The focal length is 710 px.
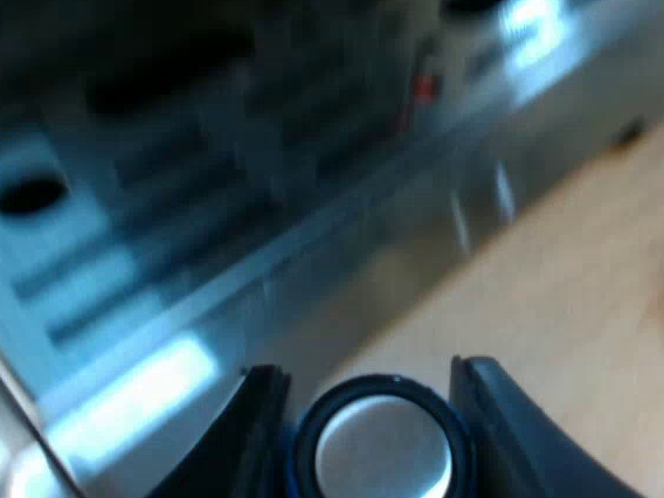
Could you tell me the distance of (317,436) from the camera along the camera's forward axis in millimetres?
95

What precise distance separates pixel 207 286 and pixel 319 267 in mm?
29

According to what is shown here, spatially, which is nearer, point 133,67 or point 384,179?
point 384,179

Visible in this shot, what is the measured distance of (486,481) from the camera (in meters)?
0.091

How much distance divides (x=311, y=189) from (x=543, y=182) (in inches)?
3.47

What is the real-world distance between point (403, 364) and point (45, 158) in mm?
122

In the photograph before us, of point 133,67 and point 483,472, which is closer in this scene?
point 483,472

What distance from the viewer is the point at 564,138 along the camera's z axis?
0.232 metres

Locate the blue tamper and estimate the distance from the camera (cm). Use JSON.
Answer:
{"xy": [380, 461], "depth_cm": 9.3}

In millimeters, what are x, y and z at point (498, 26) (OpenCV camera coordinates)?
(56, -75, 239)

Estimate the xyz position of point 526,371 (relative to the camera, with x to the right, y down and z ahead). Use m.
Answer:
(0.063, 0.039, 0.227)

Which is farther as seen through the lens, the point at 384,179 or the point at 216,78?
the point at 216,78

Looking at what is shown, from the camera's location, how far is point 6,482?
0.146 m

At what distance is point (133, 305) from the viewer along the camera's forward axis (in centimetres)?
16.9

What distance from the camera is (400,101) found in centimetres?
21.5

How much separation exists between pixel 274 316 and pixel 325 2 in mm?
122

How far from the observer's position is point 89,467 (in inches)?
5.97

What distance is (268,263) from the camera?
7.03 inches
